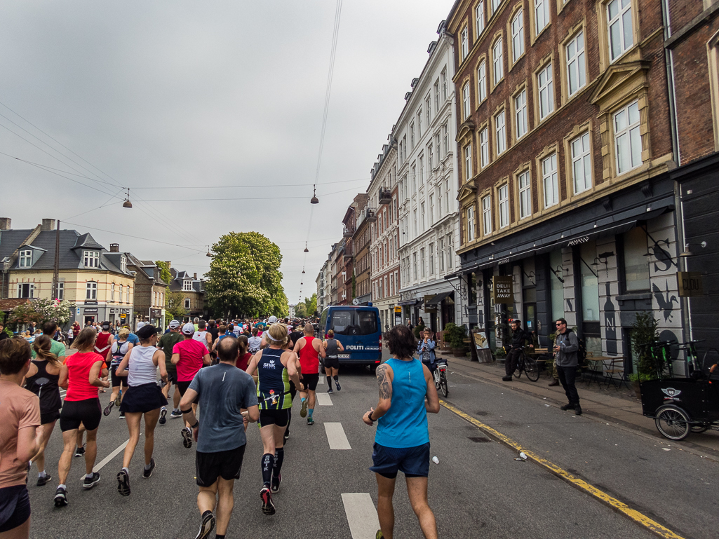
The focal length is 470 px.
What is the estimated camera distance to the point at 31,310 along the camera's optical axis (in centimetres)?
2800

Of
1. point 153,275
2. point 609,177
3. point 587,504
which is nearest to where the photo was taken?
point 587,504

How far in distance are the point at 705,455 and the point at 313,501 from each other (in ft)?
18.1

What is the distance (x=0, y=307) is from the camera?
106 feet

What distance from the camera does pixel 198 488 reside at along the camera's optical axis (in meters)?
5.19

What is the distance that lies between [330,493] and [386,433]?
1.84 meters

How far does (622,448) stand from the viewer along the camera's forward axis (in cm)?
688

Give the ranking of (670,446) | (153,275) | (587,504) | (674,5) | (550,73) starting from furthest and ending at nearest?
(153,275), (550,73), (674,5), (670,446), (587,504)

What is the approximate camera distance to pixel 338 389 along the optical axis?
1305 cm

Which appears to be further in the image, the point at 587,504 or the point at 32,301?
the point at 32,301

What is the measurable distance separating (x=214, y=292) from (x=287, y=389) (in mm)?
49007

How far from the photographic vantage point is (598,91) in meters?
13.5

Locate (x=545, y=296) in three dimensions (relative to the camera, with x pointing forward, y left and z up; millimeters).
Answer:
(16750, -6623, -975)

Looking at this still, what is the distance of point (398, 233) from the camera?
41.4 meters

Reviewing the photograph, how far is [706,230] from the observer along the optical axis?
9797 millimetres

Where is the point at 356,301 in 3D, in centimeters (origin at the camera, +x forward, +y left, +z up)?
(3800, 23, -255)

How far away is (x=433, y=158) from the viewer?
3089 centimetres

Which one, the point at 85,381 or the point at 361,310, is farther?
the point at 361,310

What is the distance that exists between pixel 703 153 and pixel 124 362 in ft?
38.2

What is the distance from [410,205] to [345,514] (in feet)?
111

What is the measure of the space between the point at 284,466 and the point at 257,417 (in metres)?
2.21

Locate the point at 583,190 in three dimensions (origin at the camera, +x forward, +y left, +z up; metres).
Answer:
(14.78, -7.04, 2.49)
